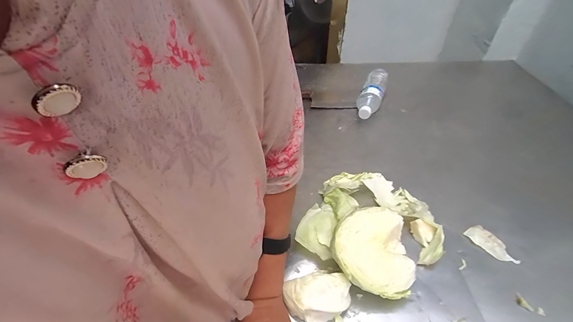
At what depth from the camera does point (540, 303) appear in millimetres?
379

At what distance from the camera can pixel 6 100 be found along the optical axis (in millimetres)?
88

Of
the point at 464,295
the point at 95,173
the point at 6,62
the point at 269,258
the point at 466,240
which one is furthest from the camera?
the point at 466,240

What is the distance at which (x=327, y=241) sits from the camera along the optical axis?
1.490 ft

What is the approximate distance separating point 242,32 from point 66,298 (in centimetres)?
16.9

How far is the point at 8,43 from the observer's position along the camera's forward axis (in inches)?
3.31

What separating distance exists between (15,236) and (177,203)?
0.202ft

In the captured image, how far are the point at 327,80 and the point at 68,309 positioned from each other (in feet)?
2.907

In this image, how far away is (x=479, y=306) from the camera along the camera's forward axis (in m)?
0.380

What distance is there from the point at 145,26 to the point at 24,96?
57 mm

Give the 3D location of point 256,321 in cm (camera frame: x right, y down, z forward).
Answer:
(-3.7, 20.2, 32.2)

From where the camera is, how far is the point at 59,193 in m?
0.105

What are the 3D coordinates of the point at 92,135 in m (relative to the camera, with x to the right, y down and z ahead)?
(-0.081, -0.011, 0.107)

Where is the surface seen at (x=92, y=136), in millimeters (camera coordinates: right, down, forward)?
(-81, -10, 107)

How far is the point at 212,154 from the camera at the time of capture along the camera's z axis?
159 mm

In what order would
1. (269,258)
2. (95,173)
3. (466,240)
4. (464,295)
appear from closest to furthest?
(95,173) → (269,258) → (464,295) → (466,240)

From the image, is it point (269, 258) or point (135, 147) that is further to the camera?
point (269, 258)

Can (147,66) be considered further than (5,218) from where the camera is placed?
Yes

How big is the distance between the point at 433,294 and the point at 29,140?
48.6cm

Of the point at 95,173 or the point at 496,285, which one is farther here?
the point at 496,285

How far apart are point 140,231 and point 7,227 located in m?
0.051

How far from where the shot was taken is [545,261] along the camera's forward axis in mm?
427

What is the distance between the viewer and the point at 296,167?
0.332 m
